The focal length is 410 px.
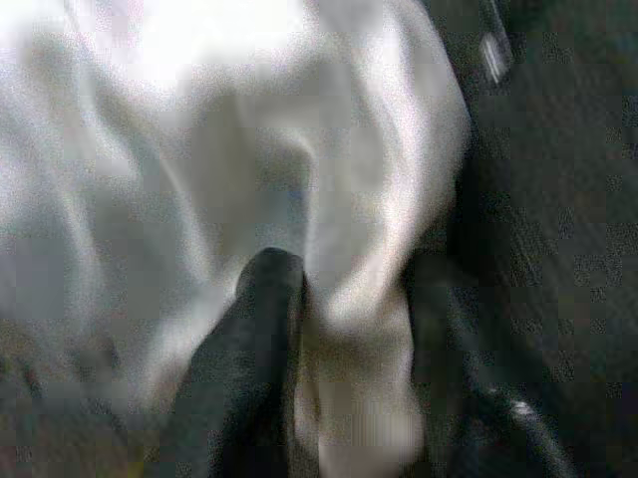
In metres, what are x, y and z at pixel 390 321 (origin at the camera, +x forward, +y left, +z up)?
(0.082, -0.015, -0.018)

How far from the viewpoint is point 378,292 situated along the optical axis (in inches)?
3.21

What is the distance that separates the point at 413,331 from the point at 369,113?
4.5 cm

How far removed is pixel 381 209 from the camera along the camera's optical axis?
84 millimetres

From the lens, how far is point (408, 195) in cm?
8.3

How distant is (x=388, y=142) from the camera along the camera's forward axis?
8.3 centimetres

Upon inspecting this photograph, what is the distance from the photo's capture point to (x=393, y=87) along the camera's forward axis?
84 millimetres

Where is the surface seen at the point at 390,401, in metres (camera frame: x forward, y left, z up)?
(0.090, -0.016, -0.037)

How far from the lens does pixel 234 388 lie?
0.057 meters

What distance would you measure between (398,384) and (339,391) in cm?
1.4

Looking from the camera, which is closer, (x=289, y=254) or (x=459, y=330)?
(x=459, y=330)

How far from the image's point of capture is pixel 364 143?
83mm

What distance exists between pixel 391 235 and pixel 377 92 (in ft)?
0.097

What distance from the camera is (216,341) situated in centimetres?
6.6

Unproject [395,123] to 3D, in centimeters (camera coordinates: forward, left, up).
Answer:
(8.3, -1.6, 2.2)

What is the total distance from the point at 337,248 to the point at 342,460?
0.168 feet

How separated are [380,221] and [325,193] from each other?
0.013 m

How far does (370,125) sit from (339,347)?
47mm

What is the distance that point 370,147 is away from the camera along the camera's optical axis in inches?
3.29
